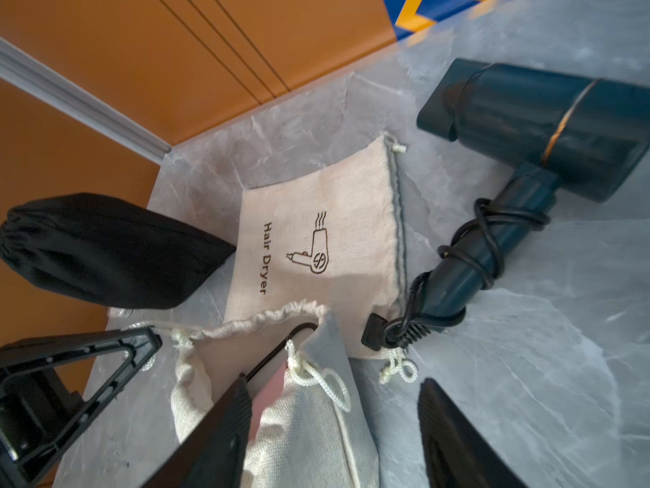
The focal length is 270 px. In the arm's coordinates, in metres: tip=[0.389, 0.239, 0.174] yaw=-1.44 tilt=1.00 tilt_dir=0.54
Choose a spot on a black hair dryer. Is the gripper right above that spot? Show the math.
Black hair dryer: pixel (544, 138)
Going straight down, the gripper lands at: (440, 380)
Offset right in the image ≈ 0.100 m
Offset up in the image ≈ 0.140 m
Image right, in the arm's axes = (cos(yaw), sin(yaw)) = (cos(-1.44), sin(-1.44)) = (0.130, -0.991)
Image up, in the arm's axes = (-sin(yaw), cos(yaw)) = (0.991, 0.130)
Move = offset right · image right + offset up · image up = 0.100 · (0.130, -0.991) + 0.140 · (0.991, 0.130) = (0.152, -0.081) m
Target = tip + move = (0.389, 0.239) + (0.152, -0.081) = (0.541, 0.158) m
Distance to move = √(0.152² + (-0.081)²) = 0.172 m
Lined up (within 0.02 m)? 0.172 ≥ 0.02, so no
